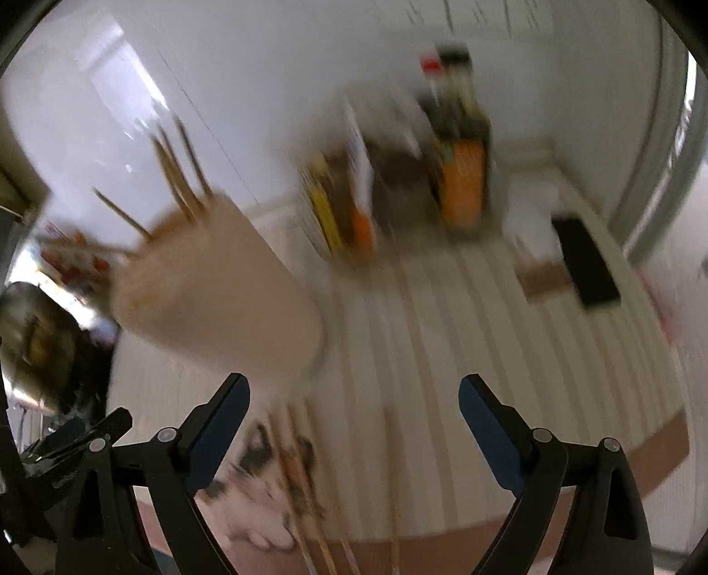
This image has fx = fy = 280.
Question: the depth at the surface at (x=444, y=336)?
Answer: 30.5 centimeters

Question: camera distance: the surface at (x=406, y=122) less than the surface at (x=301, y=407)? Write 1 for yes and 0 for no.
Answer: 1

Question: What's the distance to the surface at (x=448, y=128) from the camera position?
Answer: 22.9 centimeters

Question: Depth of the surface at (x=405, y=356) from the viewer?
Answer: 30.4 centimeters

